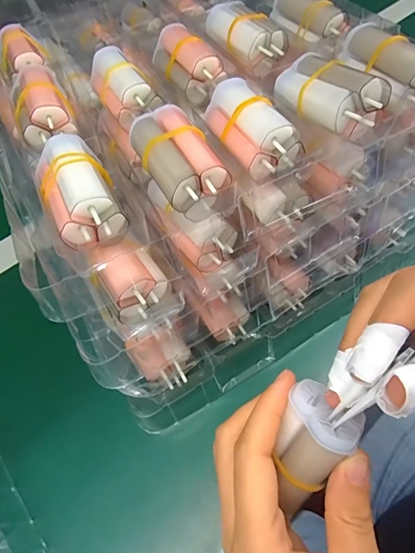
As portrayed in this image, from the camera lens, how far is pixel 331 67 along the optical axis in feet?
0.687

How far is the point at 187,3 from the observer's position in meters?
0.396

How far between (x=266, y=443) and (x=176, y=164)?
0.464 feet

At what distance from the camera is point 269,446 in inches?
6.45

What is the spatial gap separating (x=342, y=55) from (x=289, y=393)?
0.736 ft

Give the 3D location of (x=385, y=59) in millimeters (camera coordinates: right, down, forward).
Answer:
(108, -133, 226)

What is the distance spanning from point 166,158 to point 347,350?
130mm

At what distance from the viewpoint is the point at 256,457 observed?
160 millimetres

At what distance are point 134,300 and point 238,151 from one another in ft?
0.335

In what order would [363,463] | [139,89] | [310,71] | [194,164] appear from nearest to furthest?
[363,463] < [194,164] < [310,71] < [139,89]

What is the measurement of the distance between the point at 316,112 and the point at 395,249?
0.431 feet

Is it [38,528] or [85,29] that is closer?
[38,528]

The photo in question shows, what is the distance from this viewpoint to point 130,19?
40.5cm

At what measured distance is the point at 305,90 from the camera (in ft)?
0.701

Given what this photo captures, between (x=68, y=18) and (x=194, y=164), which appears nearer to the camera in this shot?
(x=194, y=164)

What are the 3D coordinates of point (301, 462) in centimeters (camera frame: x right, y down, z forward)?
(4.4, 8.8, 17.5)

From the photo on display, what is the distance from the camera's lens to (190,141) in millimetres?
199

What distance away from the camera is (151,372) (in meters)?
0.241

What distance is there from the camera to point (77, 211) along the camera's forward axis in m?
0.187

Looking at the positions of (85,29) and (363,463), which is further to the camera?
(85,29)

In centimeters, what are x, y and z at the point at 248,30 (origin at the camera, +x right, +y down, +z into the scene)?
(3.0, -17.6, 26.6)

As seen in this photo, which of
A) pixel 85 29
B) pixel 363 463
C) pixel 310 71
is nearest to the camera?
pixel 363 463
